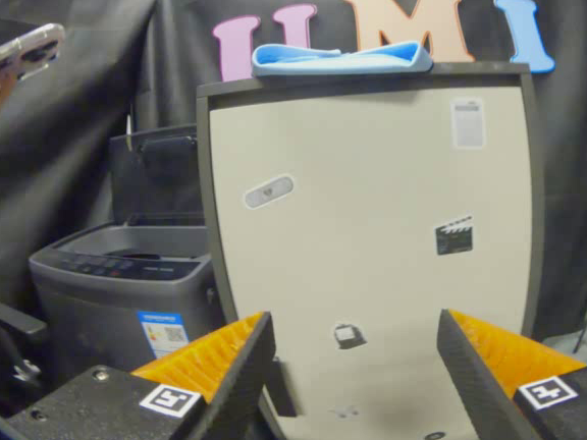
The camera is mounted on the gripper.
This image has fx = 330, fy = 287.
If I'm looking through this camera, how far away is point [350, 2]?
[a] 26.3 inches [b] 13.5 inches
a
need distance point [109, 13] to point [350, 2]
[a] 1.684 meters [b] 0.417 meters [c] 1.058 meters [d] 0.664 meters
d
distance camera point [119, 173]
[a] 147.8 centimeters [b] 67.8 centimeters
b
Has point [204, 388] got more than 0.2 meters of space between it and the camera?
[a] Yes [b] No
b
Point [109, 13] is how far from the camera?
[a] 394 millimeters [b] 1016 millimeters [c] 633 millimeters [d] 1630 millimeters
c
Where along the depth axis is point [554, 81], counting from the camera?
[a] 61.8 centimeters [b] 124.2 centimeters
a
